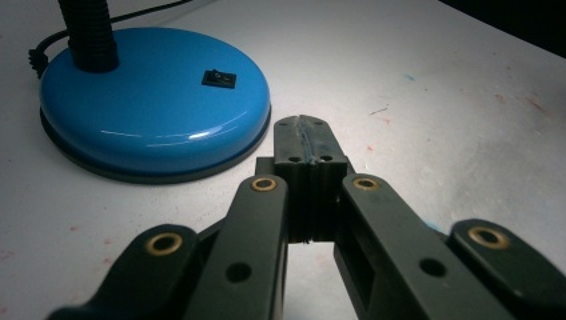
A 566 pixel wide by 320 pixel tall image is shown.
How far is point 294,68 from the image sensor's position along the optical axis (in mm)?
270

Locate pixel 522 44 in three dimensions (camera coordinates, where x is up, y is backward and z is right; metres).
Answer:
(0.185, -0.461, 0.388)

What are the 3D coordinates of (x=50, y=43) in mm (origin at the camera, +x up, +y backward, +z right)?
(80, -197, -159)

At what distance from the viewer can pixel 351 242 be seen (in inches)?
2.74

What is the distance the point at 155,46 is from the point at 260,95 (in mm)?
86

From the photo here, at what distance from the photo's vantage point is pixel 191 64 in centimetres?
19.9

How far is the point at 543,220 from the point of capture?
0.652ft

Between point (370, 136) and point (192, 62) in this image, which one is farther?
point (370, 136)

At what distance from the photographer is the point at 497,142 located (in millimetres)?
254

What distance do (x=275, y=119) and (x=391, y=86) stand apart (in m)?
0.139

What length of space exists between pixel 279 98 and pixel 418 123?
0.122 m

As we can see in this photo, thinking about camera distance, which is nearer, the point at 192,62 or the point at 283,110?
the point at 192,62

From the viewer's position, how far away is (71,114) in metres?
0.150

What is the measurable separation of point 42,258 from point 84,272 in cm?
2.0

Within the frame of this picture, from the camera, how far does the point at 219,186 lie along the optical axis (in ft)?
0.544

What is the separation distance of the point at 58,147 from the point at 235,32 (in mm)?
198

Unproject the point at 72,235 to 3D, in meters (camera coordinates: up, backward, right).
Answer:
(-0.035, -0.132, -0.096)

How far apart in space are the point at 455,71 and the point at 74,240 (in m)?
0.393

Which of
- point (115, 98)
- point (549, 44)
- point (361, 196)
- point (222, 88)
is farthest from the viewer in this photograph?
point (549, 44)

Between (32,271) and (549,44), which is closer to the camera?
(32,271)

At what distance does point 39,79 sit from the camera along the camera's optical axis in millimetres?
184

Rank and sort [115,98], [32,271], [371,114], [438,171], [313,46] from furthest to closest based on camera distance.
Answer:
[313,46] > [371,114] > [438,171] > [115,98] > [32,271]

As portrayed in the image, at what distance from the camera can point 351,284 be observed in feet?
0.227
